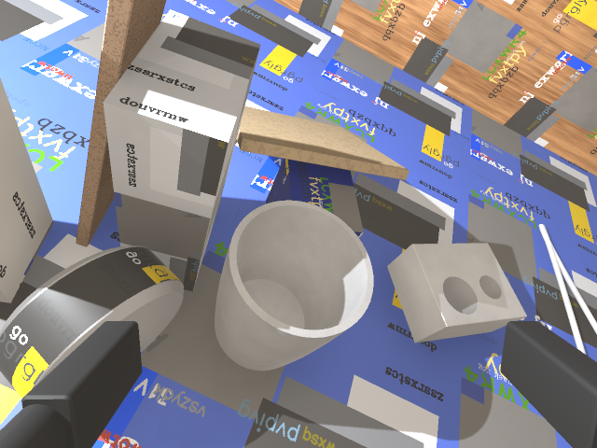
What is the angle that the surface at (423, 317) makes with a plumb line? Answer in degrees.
0

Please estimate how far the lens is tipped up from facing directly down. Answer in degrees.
39

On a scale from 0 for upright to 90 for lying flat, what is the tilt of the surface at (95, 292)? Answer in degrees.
90

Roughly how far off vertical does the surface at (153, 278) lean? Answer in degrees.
54

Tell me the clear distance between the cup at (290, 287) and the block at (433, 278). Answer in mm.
88

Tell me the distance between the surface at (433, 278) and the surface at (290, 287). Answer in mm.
113

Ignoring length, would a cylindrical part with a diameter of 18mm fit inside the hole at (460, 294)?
yes

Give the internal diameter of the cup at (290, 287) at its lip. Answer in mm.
72

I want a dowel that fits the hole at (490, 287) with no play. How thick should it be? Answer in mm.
21

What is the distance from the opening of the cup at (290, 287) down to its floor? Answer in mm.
87

